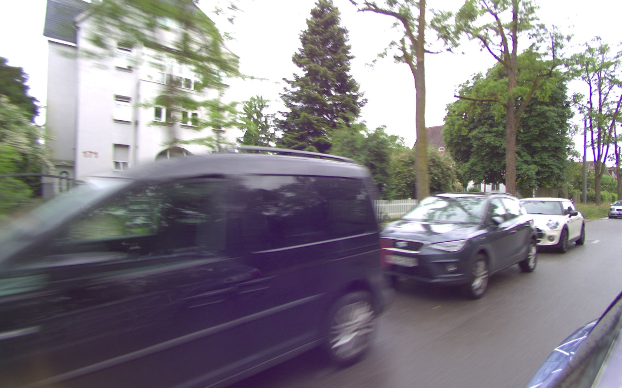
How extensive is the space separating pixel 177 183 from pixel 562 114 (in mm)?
35102

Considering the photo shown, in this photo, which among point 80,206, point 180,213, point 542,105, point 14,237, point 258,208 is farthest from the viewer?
point 542,105

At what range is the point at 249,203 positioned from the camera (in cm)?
226

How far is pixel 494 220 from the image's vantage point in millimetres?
5183

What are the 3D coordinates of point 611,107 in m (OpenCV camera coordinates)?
(28.23, -7.37, 29.77)

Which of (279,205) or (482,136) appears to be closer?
(279,205)

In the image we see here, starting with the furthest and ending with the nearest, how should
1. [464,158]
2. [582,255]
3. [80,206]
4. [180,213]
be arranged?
[464,158] > [582,255] > [180,213] > [80,206]

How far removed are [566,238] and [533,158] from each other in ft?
77.7

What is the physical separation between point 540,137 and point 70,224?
38.5 meters

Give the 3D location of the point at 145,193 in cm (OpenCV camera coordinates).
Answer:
(-90, 2, 181)

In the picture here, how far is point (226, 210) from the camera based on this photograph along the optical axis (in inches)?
83.9

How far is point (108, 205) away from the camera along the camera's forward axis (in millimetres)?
1734

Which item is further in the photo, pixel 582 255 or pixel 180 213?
pixel 582 255

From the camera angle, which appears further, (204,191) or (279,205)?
(279,205)

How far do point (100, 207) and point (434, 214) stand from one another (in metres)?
6.23

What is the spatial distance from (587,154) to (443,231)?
47244mm

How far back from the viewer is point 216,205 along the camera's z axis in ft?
7.05

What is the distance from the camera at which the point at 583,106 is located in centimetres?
3111

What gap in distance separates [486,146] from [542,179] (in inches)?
241

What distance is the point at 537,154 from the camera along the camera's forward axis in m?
27.8

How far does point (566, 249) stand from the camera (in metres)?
8.41

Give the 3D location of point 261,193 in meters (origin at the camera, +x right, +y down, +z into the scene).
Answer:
(-0.34, 0.02, 2.40)

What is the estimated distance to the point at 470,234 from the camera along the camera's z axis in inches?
182
